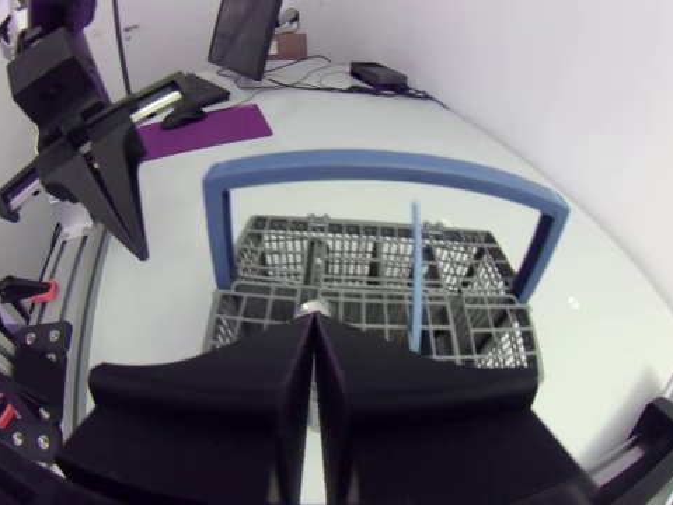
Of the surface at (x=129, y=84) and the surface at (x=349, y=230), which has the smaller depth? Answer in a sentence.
The surface at (x=349, y=230) is nearer the lens.
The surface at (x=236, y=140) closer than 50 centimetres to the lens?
No.
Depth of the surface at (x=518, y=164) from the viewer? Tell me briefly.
64.8 centimetres from the camera.
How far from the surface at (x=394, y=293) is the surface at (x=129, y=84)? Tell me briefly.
Estimated: 293.5 centimetres.
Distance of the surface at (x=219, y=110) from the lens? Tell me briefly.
79.3 centimetres, roughly.
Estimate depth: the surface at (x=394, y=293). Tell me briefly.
Close to 21.1 centimetres.
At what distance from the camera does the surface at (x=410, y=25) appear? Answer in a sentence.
That's 90.8 centimetres.
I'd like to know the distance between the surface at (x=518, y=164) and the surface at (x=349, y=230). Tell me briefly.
roughly 59.6 centimetres
